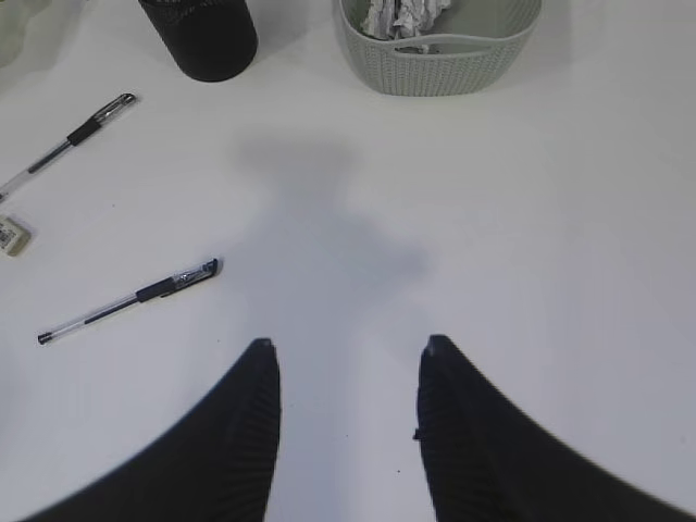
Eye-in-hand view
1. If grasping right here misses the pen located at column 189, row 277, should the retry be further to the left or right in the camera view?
left
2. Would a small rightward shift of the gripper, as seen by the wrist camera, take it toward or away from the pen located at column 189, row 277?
away from
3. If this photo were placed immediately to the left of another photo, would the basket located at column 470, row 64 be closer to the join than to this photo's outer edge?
yes
